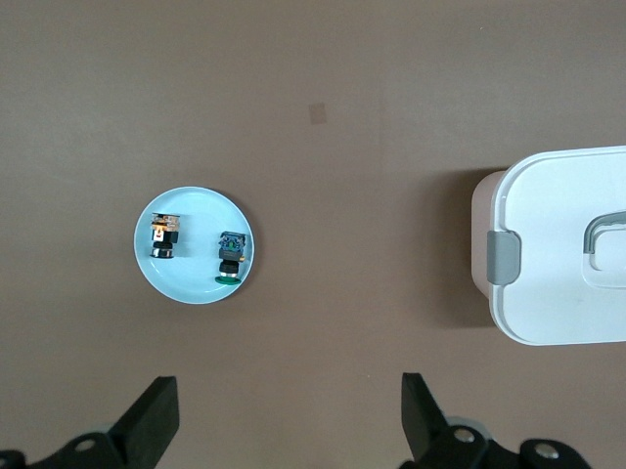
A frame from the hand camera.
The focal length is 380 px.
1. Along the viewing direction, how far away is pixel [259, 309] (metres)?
0.618 m.
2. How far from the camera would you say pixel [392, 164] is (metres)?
0.578 m.
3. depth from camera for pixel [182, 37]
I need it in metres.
0.544 m.
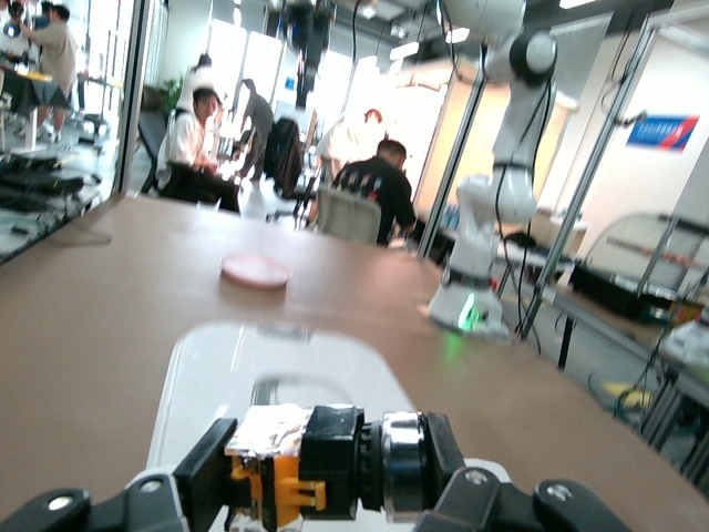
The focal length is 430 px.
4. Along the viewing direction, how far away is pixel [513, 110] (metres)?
1.083 m.
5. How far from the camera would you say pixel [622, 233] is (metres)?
2.063 m.
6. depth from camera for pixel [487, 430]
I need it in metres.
0.727 m.
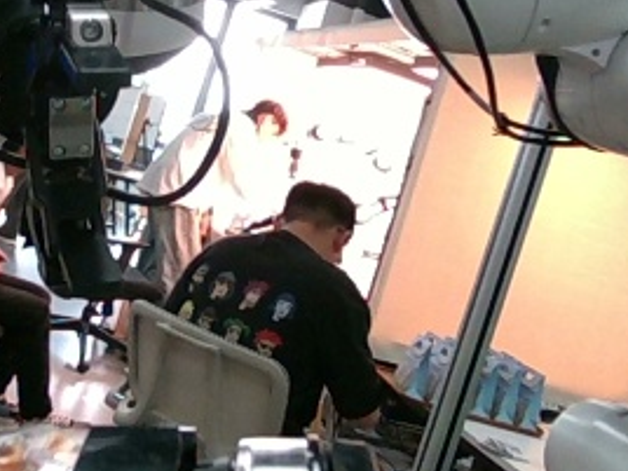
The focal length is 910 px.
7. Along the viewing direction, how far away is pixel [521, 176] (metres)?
1.459 m.
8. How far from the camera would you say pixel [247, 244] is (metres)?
2.386 m.
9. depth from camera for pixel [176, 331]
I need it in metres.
2.133 m.
